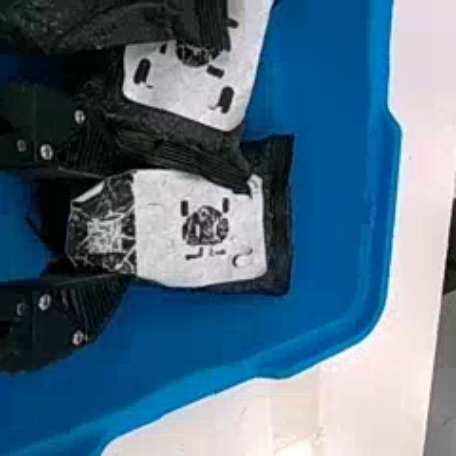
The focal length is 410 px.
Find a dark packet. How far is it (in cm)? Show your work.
Location: (164, 227)
Opposite edges: (69, 212), (290, 215)
Size in the image = sqrt((290 - 69)^2 + (215 - 212)^2) = 221 px
Actual size ≈ 10.7 cm
Distance from the camera = focal length * actual size / size in the image = 410 * 10.7 / 221 = 19.9 cm
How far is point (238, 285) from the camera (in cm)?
21.3
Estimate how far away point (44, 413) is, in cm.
16.0
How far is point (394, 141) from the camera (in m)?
0.204
